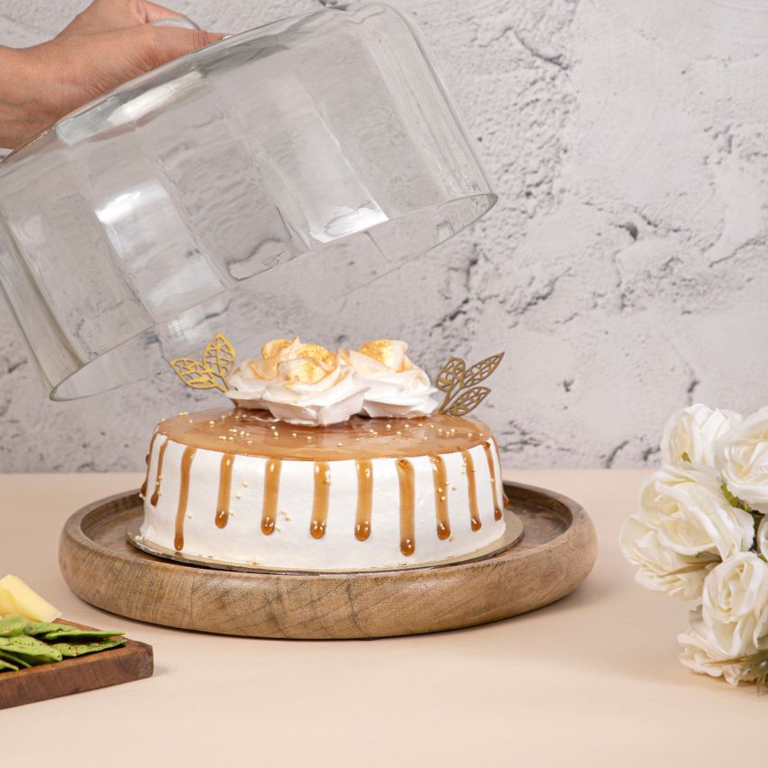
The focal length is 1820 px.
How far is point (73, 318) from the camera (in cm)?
96.8
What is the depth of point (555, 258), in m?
1.476
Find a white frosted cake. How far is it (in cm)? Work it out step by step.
Location: (323, 466)
Edge pixels: (148, 473), (497, 464)
Span in the image = sqrt((497 - 148)**2 + (473 - 464)**2) = 349 px
True span ~ 20.4 cm
Distance from the camera = focal length * true span / span in the image = 1820 * 20.4 / 349 = 106.4 cm
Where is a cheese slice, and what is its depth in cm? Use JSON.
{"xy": [21, 600], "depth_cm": 97.3}
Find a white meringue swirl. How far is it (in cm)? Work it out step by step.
Location: (299, 384)
Edge pixels: (230, 376), (363, 393)
Span in the image = sqrt((363 - 230)**2 + (393 - 376)**2) = 134 px
True span ~ 8.3 cm
Distance from the camera = focal length * true span / span in the image = 1820 * 8.3 / 134 = 112.7 cm
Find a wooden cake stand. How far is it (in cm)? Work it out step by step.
Location: (329, 595)
Edge pixels: (70, 583), (585, 575)
Span in the image = sqrt((585 - 70)**2 + (583 - 575)**2) = 515 px
True span ~ 28.9 cm
Distance from the camera = focal length * true span / span in the image = 1820 * 28.9 / 515 = 102.1 cm
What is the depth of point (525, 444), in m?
1.491
